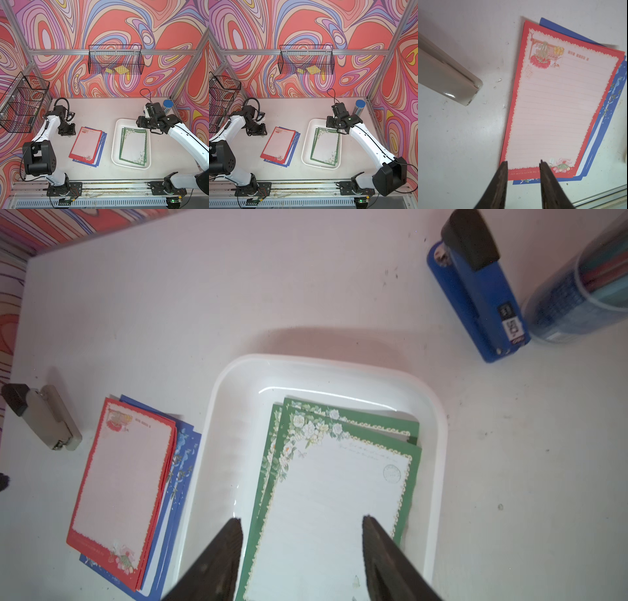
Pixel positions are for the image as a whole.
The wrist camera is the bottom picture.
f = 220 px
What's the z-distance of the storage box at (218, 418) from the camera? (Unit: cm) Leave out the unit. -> 27.3
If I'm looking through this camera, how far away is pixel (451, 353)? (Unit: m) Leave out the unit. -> 0.271
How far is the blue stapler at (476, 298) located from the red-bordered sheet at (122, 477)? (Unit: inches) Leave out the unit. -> 22.3
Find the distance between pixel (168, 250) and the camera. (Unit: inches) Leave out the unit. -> 16.1
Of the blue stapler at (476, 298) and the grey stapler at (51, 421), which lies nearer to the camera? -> blue stapler
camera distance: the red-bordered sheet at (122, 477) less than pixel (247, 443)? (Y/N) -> N
